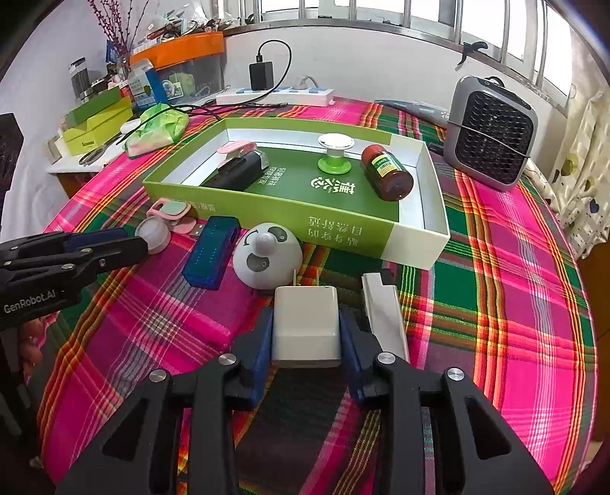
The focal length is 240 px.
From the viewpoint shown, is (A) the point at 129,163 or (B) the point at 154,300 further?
(A) the point at 129,163

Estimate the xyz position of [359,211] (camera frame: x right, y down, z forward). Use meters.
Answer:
(0.046, -0.036, 0.184)

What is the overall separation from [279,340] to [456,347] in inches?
4.18

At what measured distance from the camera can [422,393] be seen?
61mm

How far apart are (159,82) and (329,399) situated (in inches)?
30.97

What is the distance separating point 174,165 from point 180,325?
0.528 feet

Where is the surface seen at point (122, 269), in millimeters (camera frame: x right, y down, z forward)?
(-149, 11, 151)

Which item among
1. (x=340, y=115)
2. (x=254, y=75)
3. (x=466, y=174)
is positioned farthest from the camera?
(x=254, y=75)

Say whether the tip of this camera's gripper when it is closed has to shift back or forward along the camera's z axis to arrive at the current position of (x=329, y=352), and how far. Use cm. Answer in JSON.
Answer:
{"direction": "back", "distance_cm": 3.0}

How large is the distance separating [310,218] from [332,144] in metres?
0.094

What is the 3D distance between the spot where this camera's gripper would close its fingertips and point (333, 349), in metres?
0.033

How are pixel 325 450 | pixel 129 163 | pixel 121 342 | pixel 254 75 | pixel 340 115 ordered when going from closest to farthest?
pixel 325 450 → pixel 121 342 → pixel 129 163 → pixel 340 115 → pixel 254 75

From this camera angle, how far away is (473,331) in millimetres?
117

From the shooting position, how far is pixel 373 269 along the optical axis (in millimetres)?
150

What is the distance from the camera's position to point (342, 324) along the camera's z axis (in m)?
0.105

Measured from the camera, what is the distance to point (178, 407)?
0.198 feet

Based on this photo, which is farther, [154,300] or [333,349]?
[154,300]

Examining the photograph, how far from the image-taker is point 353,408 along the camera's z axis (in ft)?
0.321

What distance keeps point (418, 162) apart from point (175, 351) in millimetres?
277

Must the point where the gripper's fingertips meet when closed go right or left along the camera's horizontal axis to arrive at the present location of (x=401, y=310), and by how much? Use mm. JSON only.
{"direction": "right", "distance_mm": 54}

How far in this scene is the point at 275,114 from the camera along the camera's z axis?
1.124 ft

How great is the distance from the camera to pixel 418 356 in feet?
0.368

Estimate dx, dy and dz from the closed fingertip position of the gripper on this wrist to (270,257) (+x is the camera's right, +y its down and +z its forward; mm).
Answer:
(-20, -35, 5)

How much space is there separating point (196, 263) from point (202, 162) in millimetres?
160

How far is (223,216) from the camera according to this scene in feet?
0.532

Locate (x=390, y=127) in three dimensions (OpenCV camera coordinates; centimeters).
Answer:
(14.3, -21.0, 32.3)
